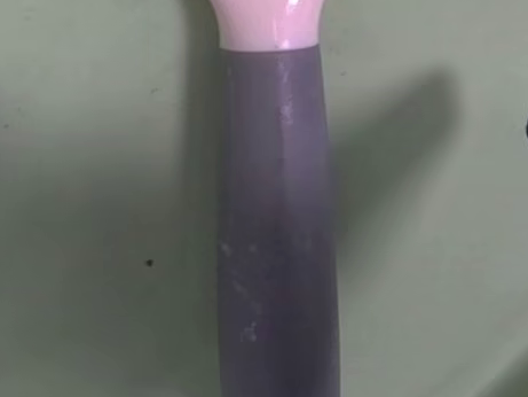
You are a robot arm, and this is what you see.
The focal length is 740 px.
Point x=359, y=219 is 0.0 cm above the table.
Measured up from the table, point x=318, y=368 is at 1.9 cm.
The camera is 13.7 cm above the table.
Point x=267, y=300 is 1.8 cm above the table.
